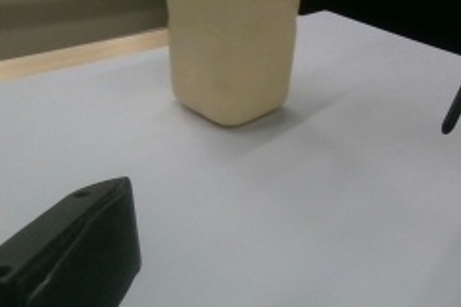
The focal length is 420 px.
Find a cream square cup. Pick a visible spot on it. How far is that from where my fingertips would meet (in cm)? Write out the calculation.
Where the fingertips would meet: pixel (328, 192), depth ≈ 11.4 cm
Cream square cup: pixel (231, 6), depth ≈ 28.2 cm
Forward = object depth - fingertip depth = 28.2 - 11.4 = 16.8 cm
Right of the fingertips ≈ -5.1 cm
Down from the fingertips ≈ -11.5 cm
Distance = √(forward² + right² + down²) = √(16.8² + (-5.1)² + (-11.5)²) = 21.0 cm
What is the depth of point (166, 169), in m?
0.289
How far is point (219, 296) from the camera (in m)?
0.210
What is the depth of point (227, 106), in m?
0.327
